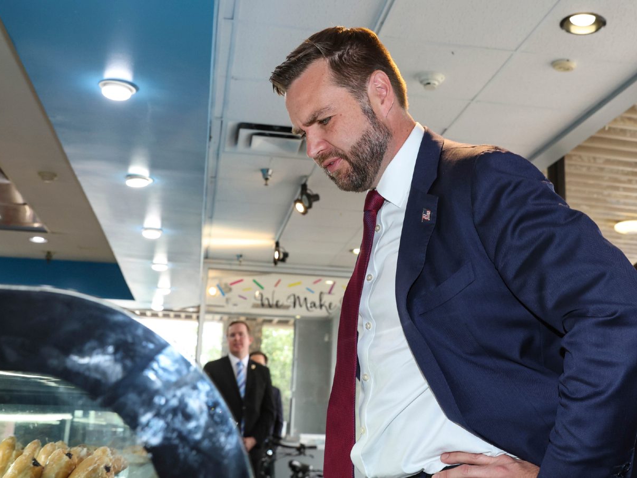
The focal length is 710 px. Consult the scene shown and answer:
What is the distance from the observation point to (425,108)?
161 inches

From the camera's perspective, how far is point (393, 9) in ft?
9.85

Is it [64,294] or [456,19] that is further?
[456,19]

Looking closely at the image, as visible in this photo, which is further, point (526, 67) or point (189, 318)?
point (189, 318)

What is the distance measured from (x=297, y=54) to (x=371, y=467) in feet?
2.41

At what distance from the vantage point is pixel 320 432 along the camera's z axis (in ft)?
27.6

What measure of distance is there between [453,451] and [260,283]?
760 cm

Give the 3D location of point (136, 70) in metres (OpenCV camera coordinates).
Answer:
(-0.78, -0.72, 3.05)

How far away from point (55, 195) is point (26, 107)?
2057 millimetres

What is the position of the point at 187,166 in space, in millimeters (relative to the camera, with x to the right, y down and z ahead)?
(-800, -440, 4329)

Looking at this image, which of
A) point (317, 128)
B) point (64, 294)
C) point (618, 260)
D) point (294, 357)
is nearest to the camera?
point (64, 294)

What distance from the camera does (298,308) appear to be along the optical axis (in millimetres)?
8615

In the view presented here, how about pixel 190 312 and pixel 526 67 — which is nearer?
pixel 526 67

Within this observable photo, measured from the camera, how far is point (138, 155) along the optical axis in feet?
13.6

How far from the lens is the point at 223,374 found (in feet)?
17.3

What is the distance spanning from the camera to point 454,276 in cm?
101

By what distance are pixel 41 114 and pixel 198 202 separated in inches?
47.7

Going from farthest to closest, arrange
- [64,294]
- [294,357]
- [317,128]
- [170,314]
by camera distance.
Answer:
[170,314] > [294,357] > [317,128] > [64,294]

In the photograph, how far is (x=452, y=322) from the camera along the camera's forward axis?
1006 millimetres

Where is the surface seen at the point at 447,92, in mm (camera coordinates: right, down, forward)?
(694, -791, 3854)

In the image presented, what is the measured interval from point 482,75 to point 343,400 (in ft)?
9.20

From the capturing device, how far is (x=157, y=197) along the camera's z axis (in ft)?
16.4

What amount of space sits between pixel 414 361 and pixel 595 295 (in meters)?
0.28
